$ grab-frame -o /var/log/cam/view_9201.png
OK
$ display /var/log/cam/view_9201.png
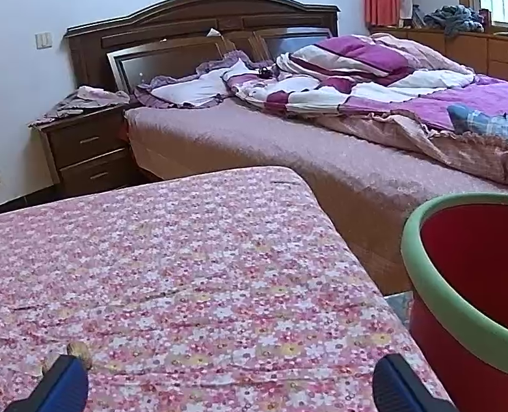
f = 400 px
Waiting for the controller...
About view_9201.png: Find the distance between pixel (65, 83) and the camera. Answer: 78.6 inches
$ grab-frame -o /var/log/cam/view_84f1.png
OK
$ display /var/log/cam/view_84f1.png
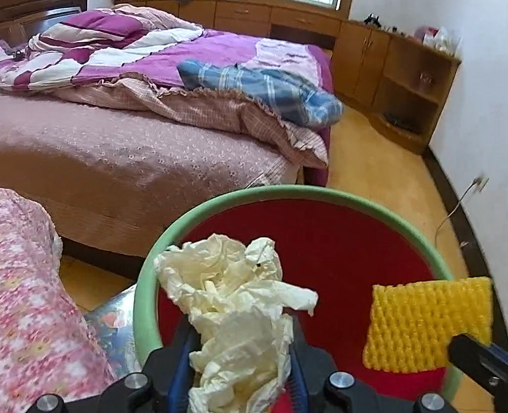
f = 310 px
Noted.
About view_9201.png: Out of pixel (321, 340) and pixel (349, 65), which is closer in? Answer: Pixel (321, 340)
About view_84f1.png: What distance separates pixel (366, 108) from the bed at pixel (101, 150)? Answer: 94.5 inches
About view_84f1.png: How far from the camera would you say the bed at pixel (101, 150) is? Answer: 22.9 inches
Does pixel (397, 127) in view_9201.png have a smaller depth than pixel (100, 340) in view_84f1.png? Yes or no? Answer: No
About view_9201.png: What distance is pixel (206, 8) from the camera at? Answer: 92.1 inches
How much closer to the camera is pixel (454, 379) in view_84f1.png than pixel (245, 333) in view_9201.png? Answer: 4.5 inches
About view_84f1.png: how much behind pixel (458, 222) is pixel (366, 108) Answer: 45.4 inches
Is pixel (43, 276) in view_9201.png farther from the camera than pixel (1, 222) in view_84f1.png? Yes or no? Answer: Yes
